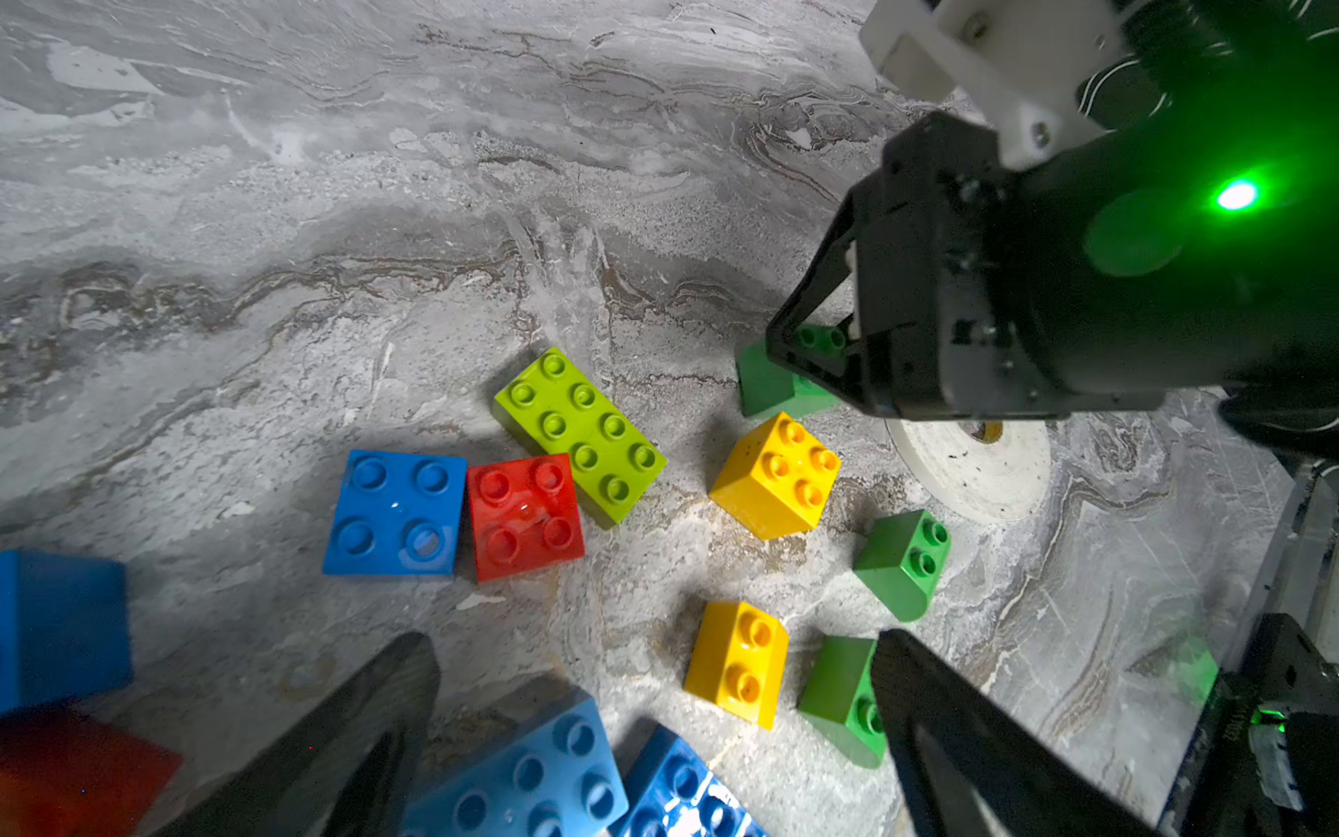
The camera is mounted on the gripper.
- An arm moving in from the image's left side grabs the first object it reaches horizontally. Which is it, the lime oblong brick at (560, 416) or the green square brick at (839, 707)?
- the lime oblong brick
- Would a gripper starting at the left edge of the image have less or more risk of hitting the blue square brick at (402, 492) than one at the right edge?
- more
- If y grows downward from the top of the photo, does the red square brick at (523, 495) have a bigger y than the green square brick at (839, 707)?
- no
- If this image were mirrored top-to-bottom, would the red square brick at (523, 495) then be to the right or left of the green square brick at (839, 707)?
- left
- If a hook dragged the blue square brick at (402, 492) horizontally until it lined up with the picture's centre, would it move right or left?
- right
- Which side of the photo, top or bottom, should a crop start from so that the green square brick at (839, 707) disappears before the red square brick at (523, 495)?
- bottom
